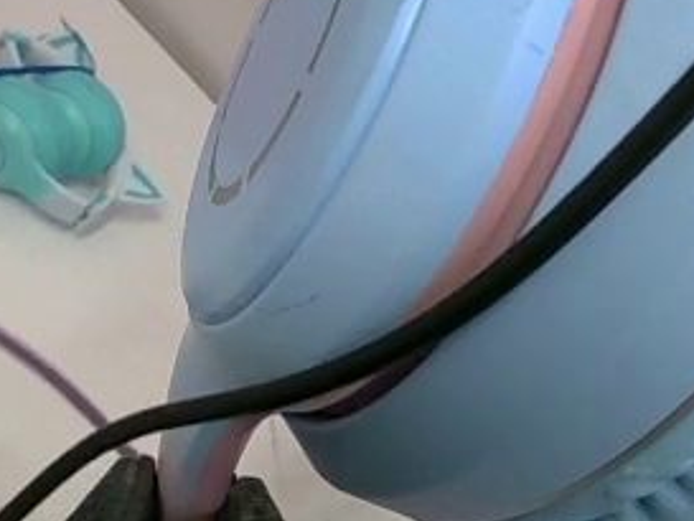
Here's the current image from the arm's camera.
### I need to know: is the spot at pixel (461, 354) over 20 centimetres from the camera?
No

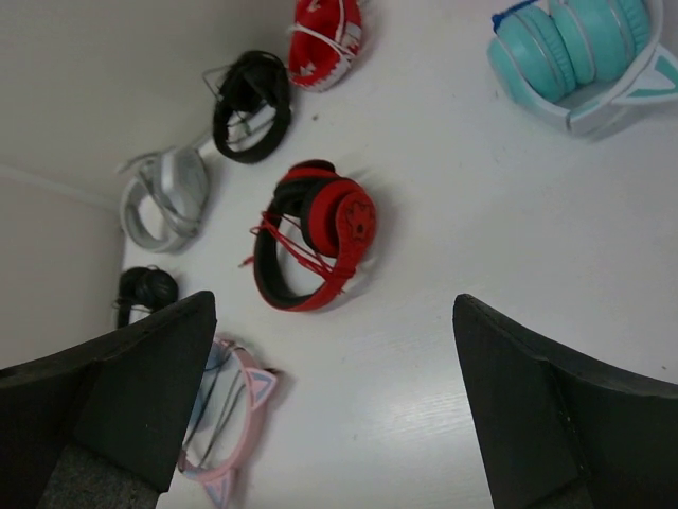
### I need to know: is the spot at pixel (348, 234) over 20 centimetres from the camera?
Yes

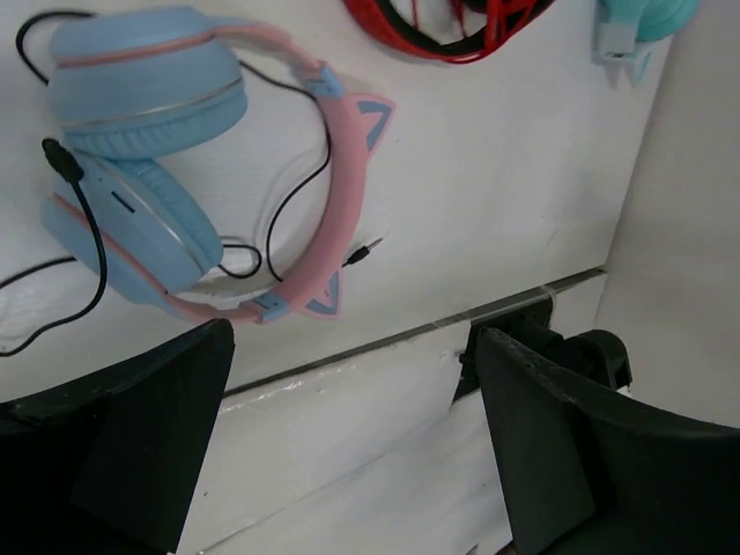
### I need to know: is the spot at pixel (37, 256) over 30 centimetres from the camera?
No

